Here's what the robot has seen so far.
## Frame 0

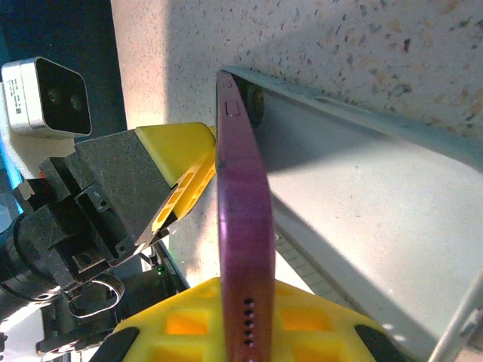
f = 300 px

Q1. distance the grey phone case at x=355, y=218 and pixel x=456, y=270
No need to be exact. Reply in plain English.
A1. ~34 mm

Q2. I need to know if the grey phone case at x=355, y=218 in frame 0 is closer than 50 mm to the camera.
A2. No.

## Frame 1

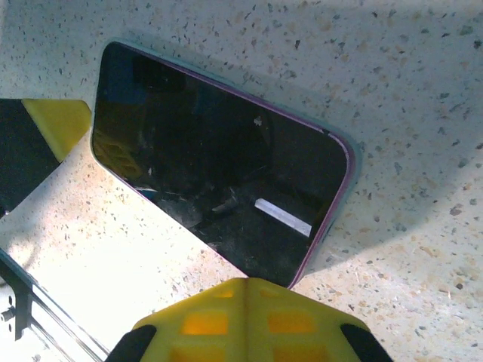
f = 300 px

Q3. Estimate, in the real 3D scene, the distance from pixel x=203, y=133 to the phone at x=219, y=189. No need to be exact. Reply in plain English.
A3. It's about 27 mm.

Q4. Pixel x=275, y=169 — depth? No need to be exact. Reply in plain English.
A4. Roughly 123 mm from the viewpoint.

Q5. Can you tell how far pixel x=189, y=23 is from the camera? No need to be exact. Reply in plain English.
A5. Depth: 144 mm.

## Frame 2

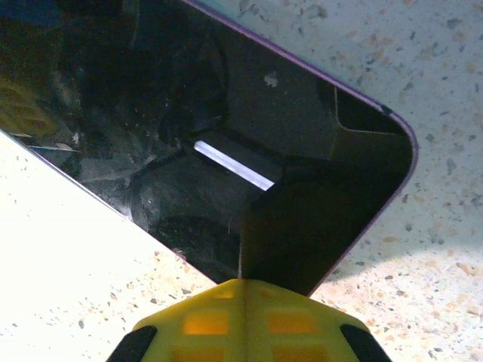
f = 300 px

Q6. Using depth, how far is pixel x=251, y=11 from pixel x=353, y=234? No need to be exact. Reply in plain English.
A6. roughly 72 mm

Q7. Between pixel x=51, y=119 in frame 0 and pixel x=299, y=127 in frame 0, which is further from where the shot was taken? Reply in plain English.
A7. Pixel x=51, y=119 in frame 0 is deeper.

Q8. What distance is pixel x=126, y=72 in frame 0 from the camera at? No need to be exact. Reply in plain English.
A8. 478 mm or so.

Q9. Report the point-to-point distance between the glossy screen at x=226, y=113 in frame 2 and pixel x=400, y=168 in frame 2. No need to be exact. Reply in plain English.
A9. 52 mm or so.

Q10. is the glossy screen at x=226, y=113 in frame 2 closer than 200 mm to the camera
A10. Yes.

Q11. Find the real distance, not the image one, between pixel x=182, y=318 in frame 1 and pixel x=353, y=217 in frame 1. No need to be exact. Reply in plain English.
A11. ~80 mm

